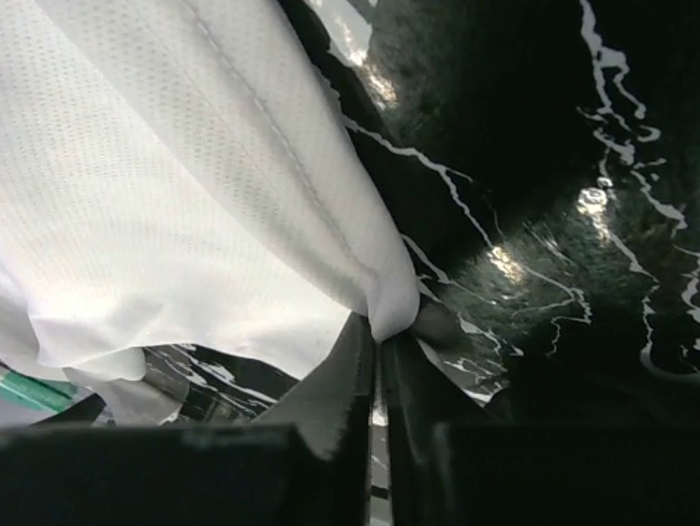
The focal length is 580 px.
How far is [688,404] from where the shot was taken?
0.405 feet

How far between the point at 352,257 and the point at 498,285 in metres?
0.031

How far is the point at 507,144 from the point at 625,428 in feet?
0.180

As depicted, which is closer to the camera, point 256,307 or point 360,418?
point 360,418

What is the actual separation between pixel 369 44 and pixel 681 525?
0.064 metres

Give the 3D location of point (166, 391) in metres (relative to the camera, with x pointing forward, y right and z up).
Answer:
(0.383, -0.119, -0.083)

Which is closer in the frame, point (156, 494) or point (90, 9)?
point (156, 494)

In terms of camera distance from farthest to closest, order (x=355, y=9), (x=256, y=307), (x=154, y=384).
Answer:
(x=154, y=384)
(x=256, y=307)
(x=355, y=9)

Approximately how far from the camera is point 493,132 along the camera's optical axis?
80 mm

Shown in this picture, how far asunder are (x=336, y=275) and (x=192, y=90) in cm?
5.2

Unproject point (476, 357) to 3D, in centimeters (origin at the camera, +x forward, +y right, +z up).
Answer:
(15.2, 3.4, -2.5)

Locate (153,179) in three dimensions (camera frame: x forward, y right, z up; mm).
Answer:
(133, -44, 19)

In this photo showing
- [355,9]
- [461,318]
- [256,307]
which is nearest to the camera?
[355,9]

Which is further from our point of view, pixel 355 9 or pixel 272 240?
pixel 272 240

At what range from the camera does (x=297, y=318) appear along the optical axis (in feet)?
0.557

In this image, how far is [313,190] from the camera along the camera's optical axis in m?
0.105

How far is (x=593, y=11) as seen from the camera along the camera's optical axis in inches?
2.32

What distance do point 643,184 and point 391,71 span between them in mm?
38

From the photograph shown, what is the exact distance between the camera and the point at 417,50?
0.073 meters

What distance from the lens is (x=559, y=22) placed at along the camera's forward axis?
62 mm

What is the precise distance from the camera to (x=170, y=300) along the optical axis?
7.70 inches

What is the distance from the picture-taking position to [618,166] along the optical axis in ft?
0.250

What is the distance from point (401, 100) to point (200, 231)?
7.9 centimetres
